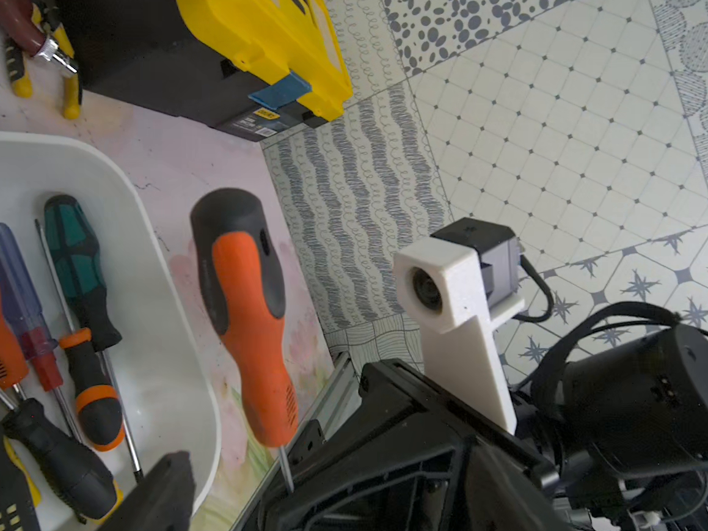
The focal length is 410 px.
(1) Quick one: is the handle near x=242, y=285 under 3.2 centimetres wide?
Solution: yes
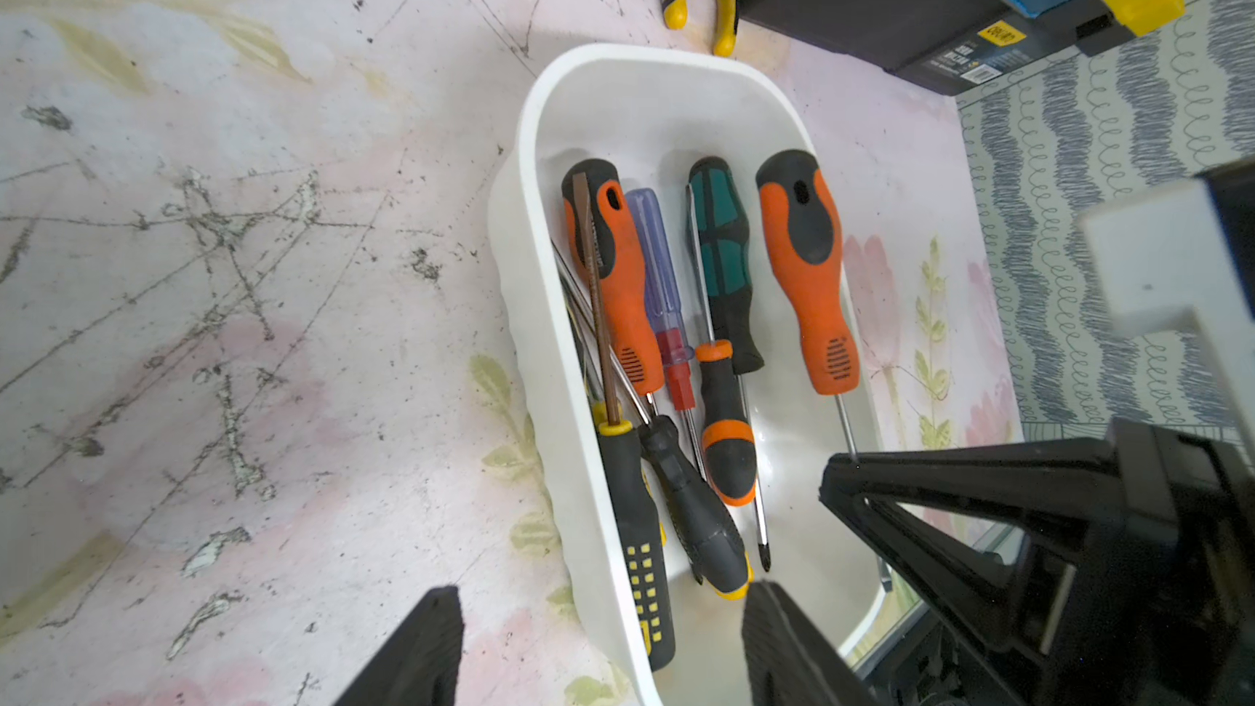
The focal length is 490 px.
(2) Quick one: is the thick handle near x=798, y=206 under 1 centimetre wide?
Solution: no
